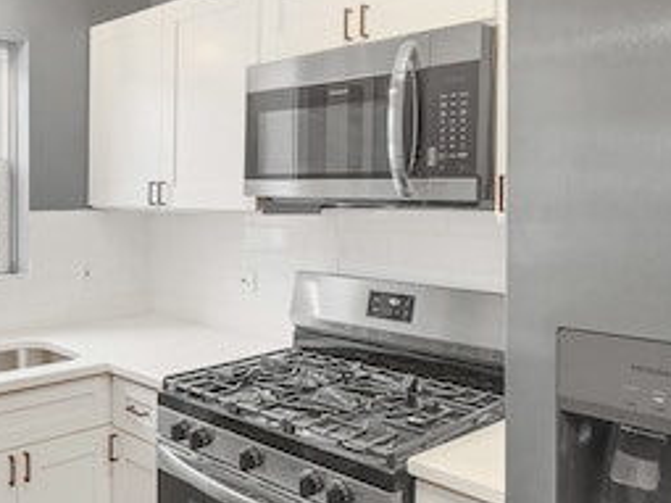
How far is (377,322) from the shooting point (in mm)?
2488

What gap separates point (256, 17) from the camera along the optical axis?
2404mm

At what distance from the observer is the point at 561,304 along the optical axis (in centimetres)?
121

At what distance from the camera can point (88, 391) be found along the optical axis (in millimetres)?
2407

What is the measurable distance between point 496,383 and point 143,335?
1406 mm

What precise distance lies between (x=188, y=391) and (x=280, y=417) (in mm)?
345

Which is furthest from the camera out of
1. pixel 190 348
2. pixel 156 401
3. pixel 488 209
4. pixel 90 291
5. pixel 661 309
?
pixel 90 291

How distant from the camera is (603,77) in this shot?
1156mm

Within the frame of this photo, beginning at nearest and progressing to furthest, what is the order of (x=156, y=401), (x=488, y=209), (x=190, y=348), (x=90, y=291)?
1. (x=488, y=209)
2. (x=156, y=401)
3. (x=190, y=348)
4. (x=90, y=291)

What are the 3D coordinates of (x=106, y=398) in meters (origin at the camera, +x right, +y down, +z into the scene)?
(-0.80, 0.51, 2.47)

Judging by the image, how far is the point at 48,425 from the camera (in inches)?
90.1

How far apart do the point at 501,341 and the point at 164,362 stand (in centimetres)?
108

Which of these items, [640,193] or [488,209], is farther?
[488,209]

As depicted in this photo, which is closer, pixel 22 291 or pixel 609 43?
pixel 609 43

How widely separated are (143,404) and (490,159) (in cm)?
132

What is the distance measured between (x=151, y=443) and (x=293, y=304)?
0.71m

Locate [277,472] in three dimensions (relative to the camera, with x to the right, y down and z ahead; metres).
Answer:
(-0.16, 0.54, 1.85)

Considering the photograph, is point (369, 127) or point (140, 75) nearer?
point (369, 127)

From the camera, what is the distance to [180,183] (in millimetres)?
2715

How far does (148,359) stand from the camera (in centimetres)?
251

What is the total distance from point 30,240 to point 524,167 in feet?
7.71

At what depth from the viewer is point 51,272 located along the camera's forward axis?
3.05 metres

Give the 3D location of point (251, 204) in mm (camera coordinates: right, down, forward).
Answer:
(-303, -164, 2491)
